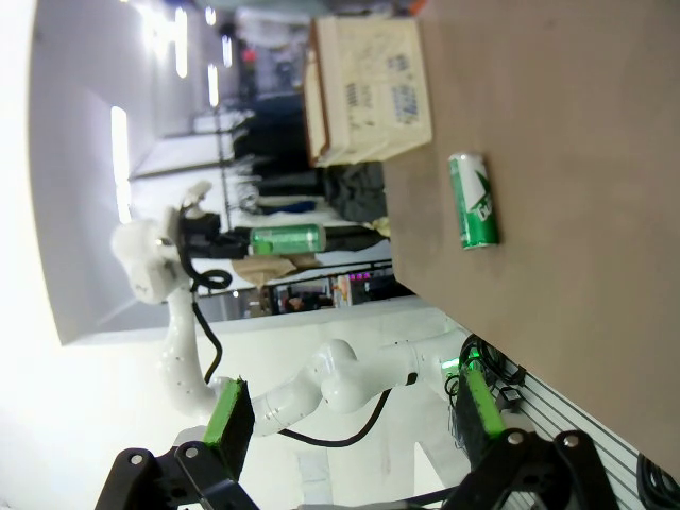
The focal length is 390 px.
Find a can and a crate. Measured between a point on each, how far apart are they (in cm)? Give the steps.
Can: pixel (478, 225), depth ≈ 48.8 cm
Crate: pixel (367, 105), depth ≈ 64.7 cm
Gap across the image ≈ 26.8 cm
Depth gap = 64.7 - 48.8 = 15.9 cm
Straight-line distance = √(gap across the image² + depth gap²) = √(26.8² + 15.9²) = 31.2 cm
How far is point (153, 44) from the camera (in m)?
2.28
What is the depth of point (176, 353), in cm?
76.3
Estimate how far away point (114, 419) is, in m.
1.54
